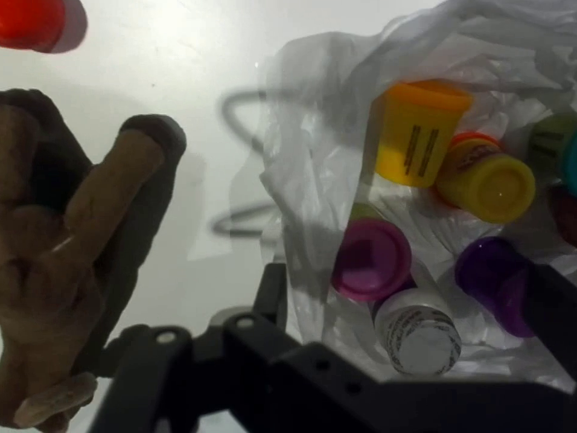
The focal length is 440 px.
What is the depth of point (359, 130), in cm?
21.2
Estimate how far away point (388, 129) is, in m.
0.255
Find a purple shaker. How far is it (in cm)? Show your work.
Position in the image: (492, 267)
Endpoints: (485, 307), (529, 260)
Span in the image = √((529 - 485)² + (307 - 260)²) = 64 px
True span ≈ 4.1 cm
Distance = focal length × true span / span in the image = 440 × 4.1 / 64 = 28.2 cm
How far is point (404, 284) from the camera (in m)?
0.260
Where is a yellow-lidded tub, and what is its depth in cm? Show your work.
Position in the image: (427, 104)
Endpoints: (389, 179), (436, 80)
Span in the image = √((436 - 389)² + (179 - 80)²) = 110 px
True span ≈ 6.0 cm
Distance = focal length × true span / span in the image = 440 × 6.0 / 110 = 24.0 cm
